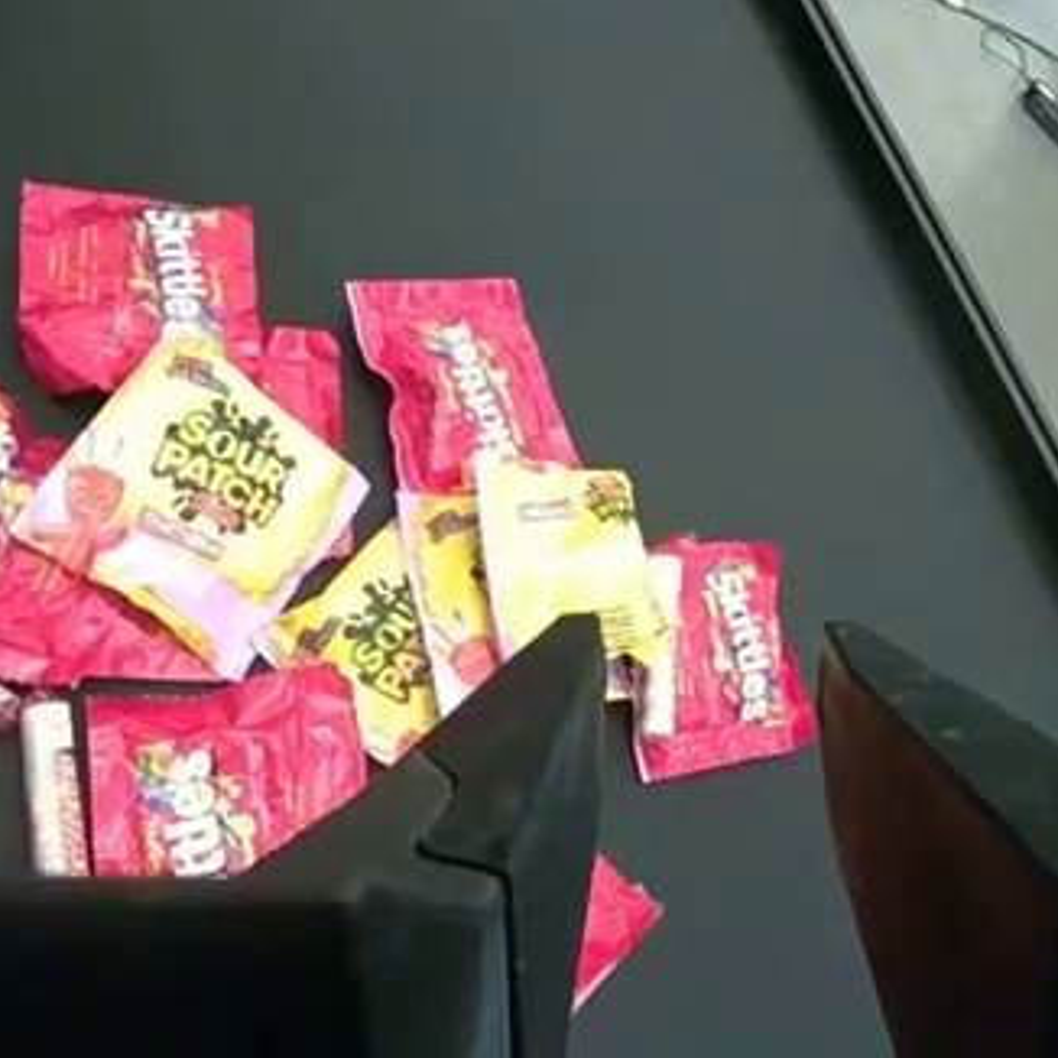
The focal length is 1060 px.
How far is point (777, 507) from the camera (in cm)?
43.8
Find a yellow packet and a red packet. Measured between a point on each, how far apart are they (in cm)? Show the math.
Yellow packet: at (196, 504), depth: about 30.7 cm
Red packet: at (137, 264), depth: about 34.5 cm
Offset across the image: about 8.6 cm
Depth offset = 34.5 - 30.7 = 3.8 cm
Total distance = sqrt(offset across the image^2 + depth offset^2) = sqrt(8.6^2 + 3.8^2) = 9.4 cm
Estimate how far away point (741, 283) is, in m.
0.482
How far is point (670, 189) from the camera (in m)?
0.485
